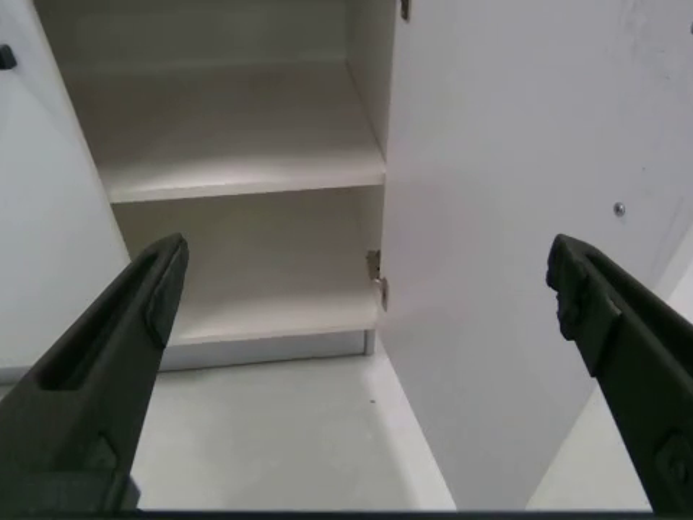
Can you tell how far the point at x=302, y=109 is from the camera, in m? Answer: 0.79 metres.
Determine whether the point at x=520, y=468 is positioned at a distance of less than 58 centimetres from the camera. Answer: Yep.
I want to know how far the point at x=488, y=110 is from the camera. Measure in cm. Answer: 36 centimetres.
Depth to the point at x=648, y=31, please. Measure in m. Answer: 0.22 metres.
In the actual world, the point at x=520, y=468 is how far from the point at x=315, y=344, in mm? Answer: 518 millimetres.
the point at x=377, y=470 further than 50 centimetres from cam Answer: Yep.
